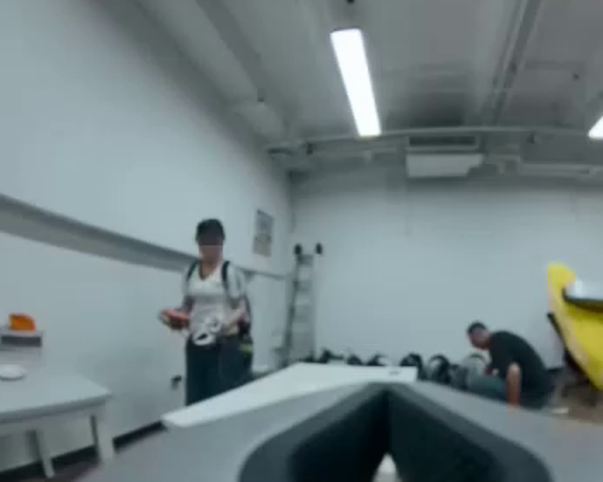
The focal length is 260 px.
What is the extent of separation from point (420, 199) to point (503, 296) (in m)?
1.84

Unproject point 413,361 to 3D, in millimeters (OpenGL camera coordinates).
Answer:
(1321, -1527, -2825)

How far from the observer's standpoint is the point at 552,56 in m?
1.66

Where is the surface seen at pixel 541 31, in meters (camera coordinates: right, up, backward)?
(2.197, 2.247, -1.489)

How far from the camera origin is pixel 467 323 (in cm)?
280.4

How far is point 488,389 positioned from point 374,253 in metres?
2.40

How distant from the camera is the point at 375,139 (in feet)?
11.16

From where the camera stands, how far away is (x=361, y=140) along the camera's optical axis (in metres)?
3.46

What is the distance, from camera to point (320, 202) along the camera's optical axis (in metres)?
4.16

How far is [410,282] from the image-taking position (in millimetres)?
3272

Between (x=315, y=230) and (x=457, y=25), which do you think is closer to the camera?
(x=457, y=25)

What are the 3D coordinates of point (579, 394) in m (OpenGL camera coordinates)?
(2.729, -1.652, -1.417)

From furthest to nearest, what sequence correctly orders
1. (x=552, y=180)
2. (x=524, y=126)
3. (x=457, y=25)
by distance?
(x=552, y=180) > (x=524, y=126) > (x=457, y=25)

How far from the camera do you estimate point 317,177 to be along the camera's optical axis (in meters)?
4.31

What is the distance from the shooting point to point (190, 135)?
2.43 m

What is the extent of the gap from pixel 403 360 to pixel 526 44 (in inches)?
152.03

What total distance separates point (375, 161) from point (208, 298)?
3265 millimetres

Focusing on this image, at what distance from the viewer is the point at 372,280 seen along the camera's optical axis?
11.471 feet

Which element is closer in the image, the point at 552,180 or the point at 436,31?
the point at 436,31

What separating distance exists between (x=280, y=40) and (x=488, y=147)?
111.01 inches

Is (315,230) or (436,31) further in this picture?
(315,230)

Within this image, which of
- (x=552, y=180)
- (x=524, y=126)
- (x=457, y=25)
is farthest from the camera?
(x=552, y=180)

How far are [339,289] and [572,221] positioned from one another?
3670mm
